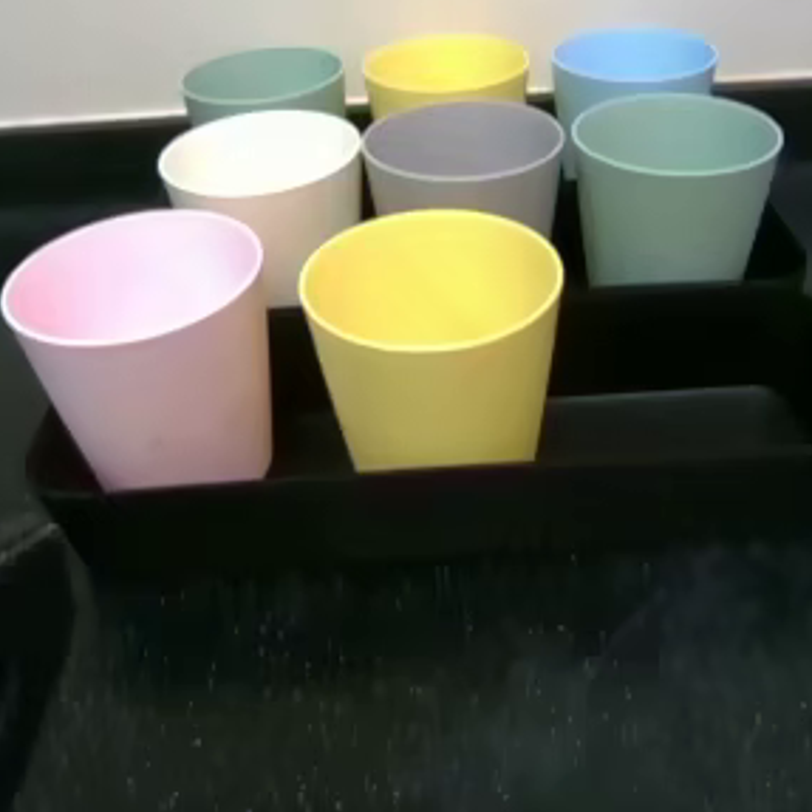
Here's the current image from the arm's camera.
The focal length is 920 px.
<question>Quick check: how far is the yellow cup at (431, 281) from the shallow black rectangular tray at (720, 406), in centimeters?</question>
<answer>approx 12.5 centimeters</answer>
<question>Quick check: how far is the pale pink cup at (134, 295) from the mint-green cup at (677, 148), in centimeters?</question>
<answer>approx 21.2 centimeters</answer>
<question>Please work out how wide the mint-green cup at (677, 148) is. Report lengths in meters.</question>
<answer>Maybe 0.068 meters.</answer>
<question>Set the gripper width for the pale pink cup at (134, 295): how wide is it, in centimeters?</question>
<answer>6.7 centimeters, roughly.</answer>
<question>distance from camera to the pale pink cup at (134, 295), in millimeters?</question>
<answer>Close to 304 millimeters.</answer>
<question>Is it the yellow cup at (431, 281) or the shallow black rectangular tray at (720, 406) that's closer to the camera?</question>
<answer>The yellow cup is the nearer one.</answer>
